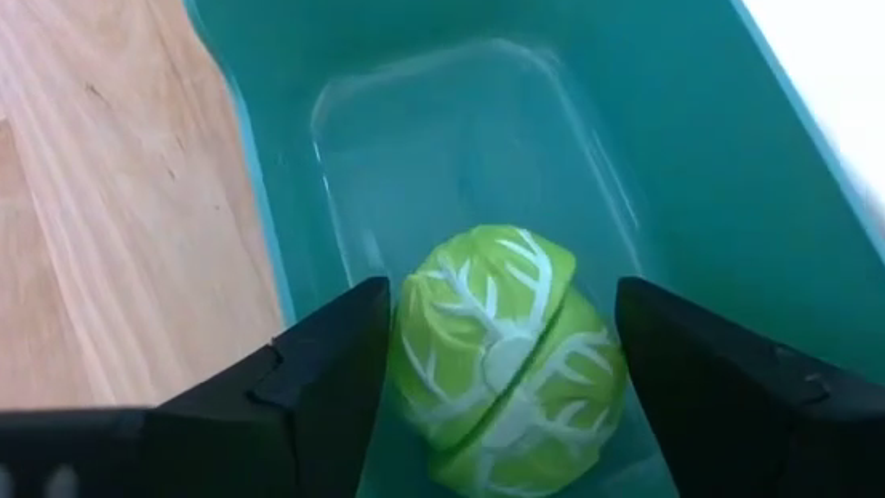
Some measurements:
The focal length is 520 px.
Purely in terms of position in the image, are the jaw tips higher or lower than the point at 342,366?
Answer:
higher
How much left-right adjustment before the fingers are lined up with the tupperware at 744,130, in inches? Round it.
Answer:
2 in to the right
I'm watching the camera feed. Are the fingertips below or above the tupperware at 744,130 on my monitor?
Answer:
below
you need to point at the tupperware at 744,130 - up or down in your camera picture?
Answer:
up
